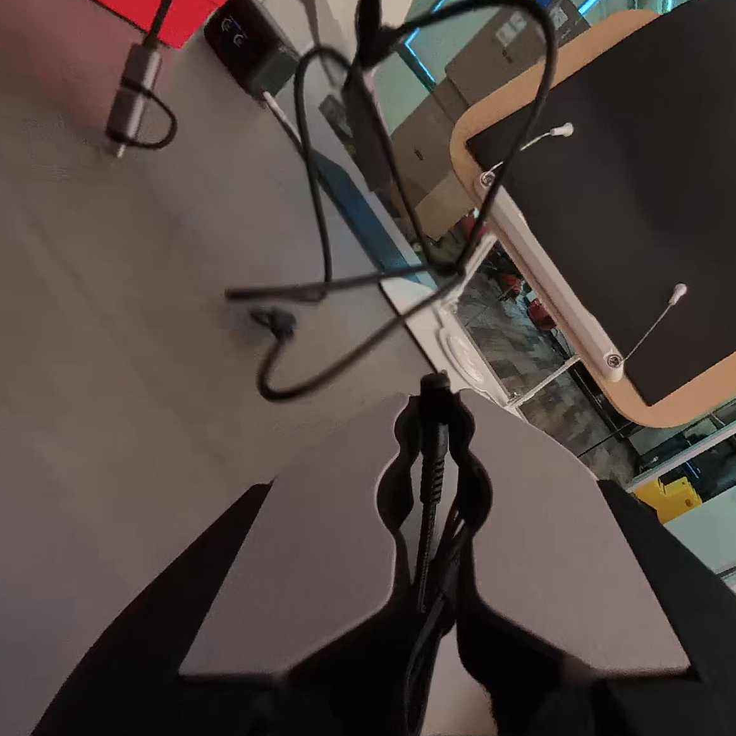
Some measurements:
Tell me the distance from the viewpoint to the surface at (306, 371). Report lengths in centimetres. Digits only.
32.5
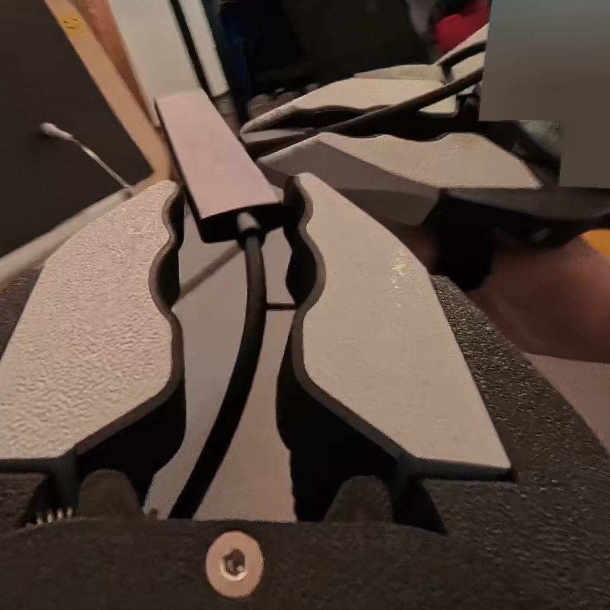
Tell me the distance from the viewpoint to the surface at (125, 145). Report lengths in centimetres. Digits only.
42.9
